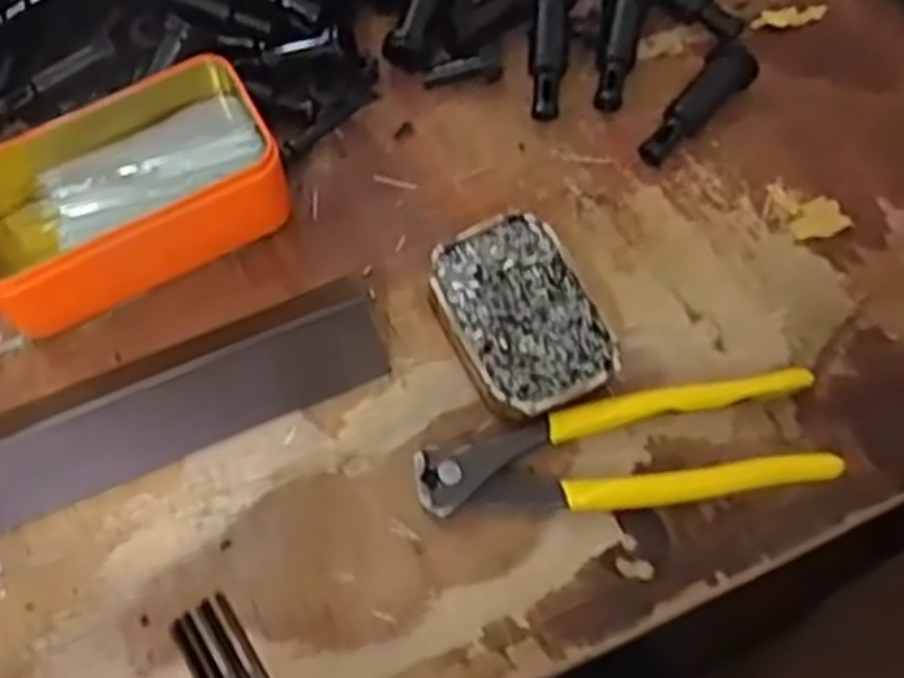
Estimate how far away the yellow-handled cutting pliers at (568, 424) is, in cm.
39.0
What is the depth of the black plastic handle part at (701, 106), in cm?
44.8
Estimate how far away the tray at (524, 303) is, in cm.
41.4
